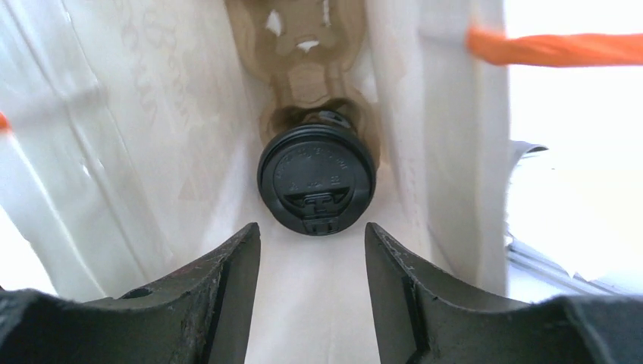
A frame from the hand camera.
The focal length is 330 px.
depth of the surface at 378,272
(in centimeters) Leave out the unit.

11.5

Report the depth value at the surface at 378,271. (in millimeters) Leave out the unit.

115

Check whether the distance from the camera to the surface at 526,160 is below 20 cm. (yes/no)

No.

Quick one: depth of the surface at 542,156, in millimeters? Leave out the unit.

341

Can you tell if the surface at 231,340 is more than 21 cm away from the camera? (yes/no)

No.

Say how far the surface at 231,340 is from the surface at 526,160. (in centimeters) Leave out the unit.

35.4

